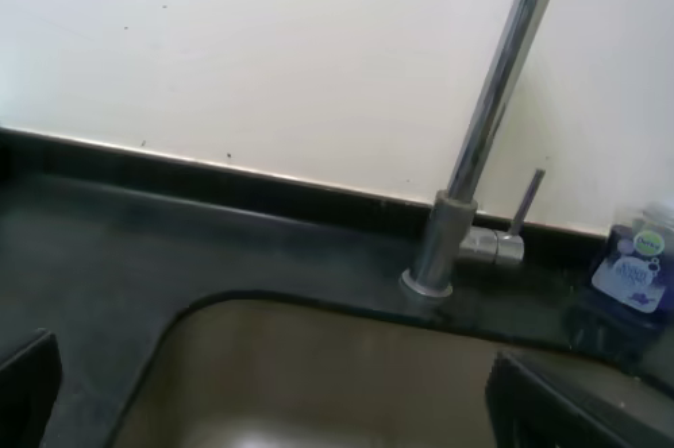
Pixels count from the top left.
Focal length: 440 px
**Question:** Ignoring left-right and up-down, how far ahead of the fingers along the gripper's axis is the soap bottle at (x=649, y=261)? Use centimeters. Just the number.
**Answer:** 25.7

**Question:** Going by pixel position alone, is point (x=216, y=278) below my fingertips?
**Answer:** no

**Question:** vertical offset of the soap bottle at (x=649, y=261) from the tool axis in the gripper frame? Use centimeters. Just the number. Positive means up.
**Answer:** -14.8

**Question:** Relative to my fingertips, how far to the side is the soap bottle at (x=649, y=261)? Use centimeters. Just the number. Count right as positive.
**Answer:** +32.8

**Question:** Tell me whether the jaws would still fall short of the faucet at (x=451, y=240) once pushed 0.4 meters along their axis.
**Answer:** no

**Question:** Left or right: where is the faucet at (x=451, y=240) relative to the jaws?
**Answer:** right

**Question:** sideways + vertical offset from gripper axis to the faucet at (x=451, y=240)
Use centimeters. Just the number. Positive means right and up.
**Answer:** +15.0, -13.0

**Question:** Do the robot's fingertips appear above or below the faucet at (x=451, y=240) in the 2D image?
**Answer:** below

